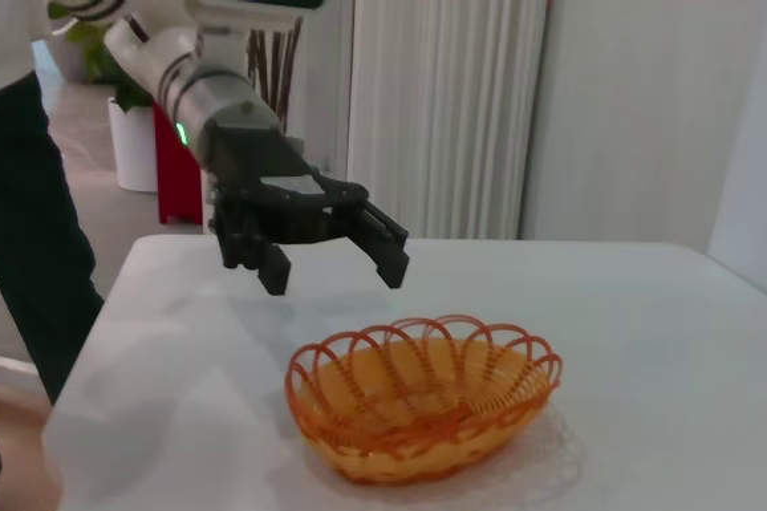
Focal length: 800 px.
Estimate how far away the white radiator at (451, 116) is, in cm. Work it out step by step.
Physical size: about 35.1 cm
Endpoints: (350, 111), (530, 121)
Size in pixels = sqrt((530 - 350)^2 + (121 - 111)^2) = 180 px
Depth = focal length * physical size / size in pixels = 800 * 35.1 / 180 = 156.0 cm
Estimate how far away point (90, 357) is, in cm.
55.3
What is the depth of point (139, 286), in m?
0.685
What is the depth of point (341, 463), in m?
0.417
